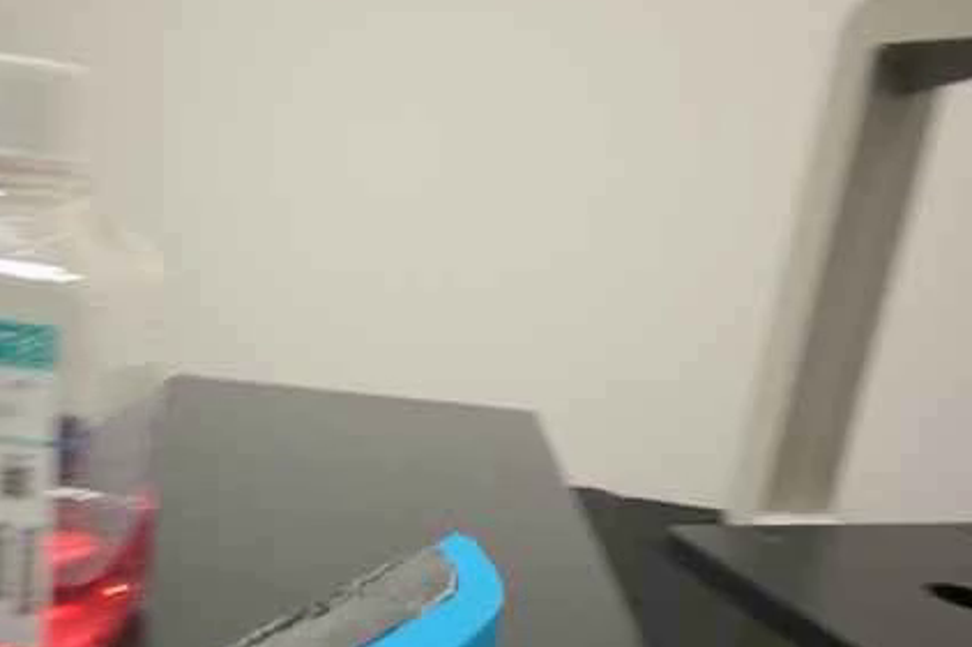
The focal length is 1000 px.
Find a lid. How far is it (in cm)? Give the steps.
Pixel: (8, 107)
Edges: (6, 158), (15, 57)
Span in pixels = sqrt((15 - 6)**2 + (158 - 57)**2) = 101 px
Actual span ~ 2.5 cm
Distance from the camera = focal length * actual span / span in pixels = 1000 * 2.5 / 101 = 24.8 cm
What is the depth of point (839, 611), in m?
0.34
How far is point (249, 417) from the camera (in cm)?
61.9
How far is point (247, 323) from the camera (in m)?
1.08
